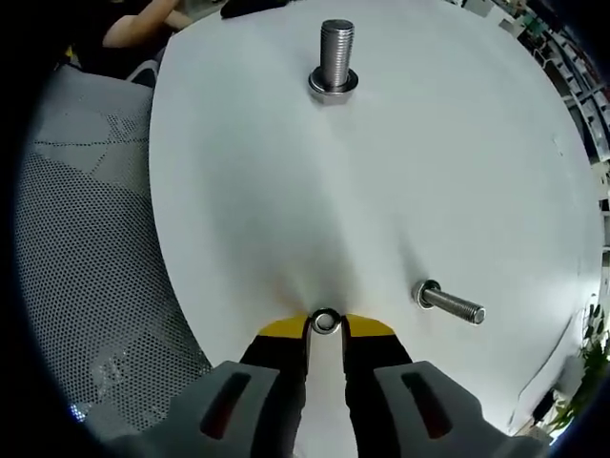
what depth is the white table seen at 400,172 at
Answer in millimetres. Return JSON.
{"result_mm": 136}
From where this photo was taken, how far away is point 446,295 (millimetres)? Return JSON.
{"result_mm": 93}
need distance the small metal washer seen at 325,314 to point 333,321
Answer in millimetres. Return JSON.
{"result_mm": 7}
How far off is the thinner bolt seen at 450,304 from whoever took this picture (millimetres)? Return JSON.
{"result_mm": 84}
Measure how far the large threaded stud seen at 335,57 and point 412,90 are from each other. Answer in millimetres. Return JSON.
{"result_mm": 104}
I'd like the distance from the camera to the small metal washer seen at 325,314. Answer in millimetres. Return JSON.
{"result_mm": 126}
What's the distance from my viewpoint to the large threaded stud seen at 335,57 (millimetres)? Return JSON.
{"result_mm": 86}
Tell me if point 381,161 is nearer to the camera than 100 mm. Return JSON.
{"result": false}
